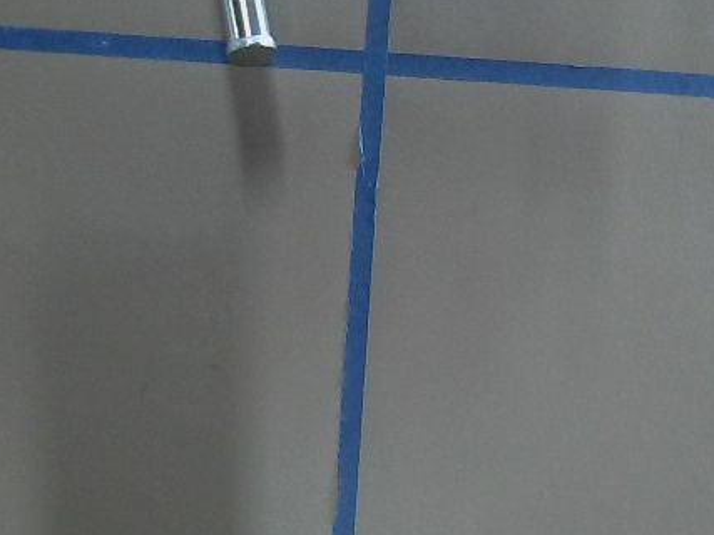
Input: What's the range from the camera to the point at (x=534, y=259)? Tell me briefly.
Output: It's 13.6 inches away.
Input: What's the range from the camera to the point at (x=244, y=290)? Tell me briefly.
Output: It's 13.6 inches away.
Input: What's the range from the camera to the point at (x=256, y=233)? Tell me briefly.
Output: It's 13.6 inches away.
